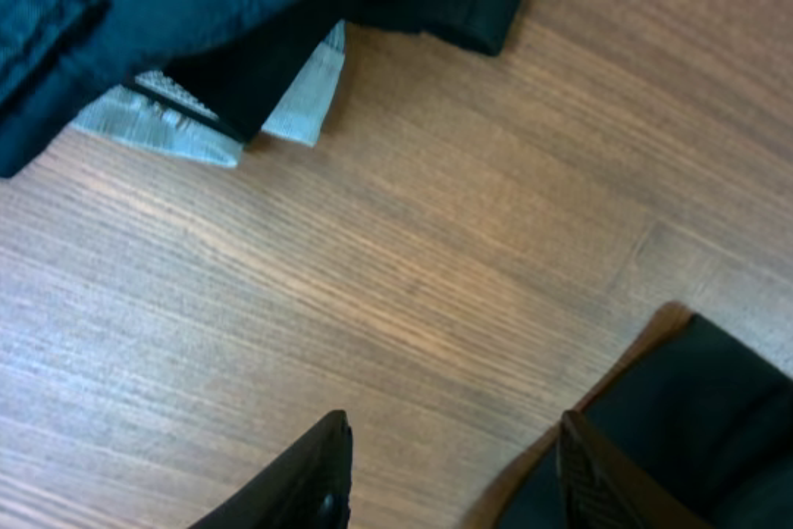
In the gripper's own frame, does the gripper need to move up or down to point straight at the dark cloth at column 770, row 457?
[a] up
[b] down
b
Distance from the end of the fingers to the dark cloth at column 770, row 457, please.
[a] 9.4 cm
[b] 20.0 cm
b
